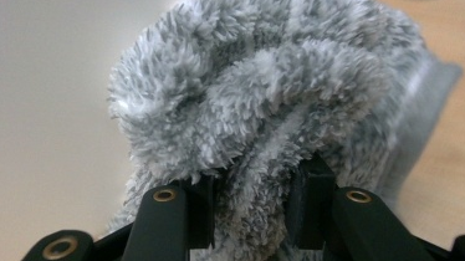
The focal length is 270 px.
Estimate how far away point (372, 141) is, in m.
0.089
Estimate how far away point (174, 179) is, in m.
0.081
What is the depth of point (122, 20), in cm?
26.8
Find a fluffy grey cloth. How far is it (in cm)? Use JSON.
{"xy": [260, 81], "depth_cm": 7.4}
